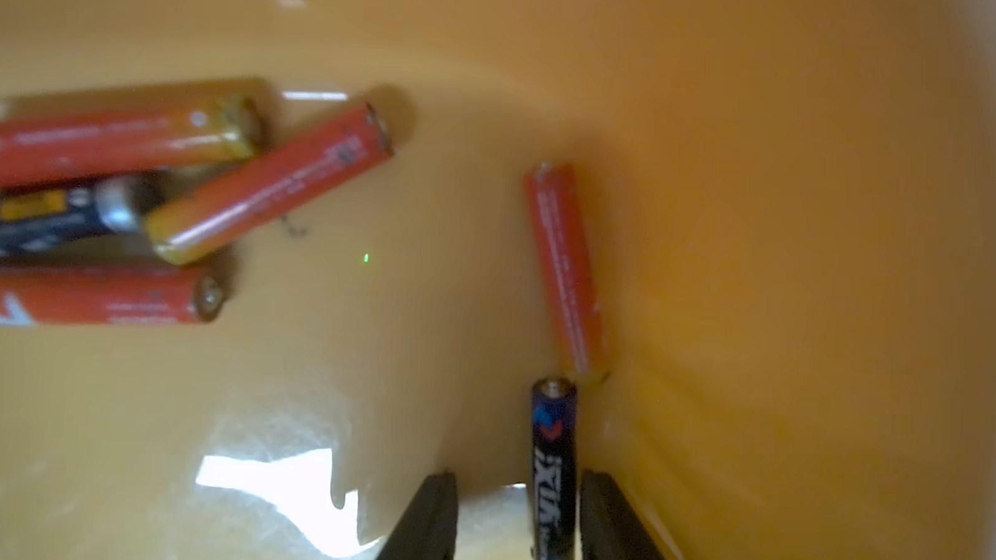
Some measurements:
Question: Operator question: is the batteries on the right of the gripper? Return JSON.
Answer: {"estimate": false}

Question: What distance is the batteries from the camera at (centimeters)? A rough figure will do. Return JSON.
Answer: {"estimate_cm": 7}

Question: Where do I need to move, side to side and up and down, to be pointing at the black battery (centimeters)? A rough figure will do. Return JSON. Positive means right and down.
Answer: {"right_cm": 1, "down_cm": -1}

Question: Where is the batteries vertically relative to where my hand is pointing, in the wrist camera image (centimeters)? A rough figure will do. Return JSON. Use signs: + is down.
Answer: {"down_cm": -7}

